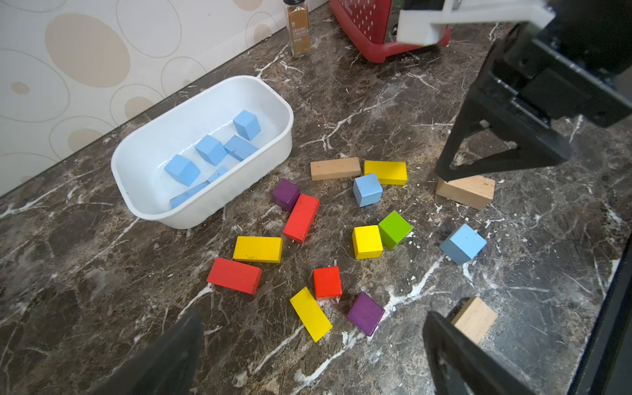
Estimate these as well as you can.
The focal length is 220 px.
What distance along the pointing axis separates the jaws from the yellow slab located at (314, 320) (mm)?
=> That'd be 99 mm.
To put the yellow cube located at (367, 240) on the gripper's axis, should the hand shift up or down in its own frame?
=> Shift down.
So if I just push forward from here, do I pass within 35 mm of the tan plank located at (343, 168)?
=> no
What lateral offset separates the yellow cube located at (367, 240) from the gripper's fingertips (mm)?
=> I'd say 65 mm to the right.
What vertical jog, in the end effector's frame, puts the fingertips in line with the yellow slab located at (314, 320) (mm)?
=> The gripper should go 138 mm down.
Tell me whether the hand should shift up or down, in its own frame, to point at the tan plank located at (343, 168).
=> Go down.
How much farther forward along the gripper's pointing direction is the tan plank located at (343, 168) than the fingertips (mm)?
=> Roughly 255 mm ahead of the tips.
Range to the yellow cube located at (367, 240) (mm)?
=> 265 mm.
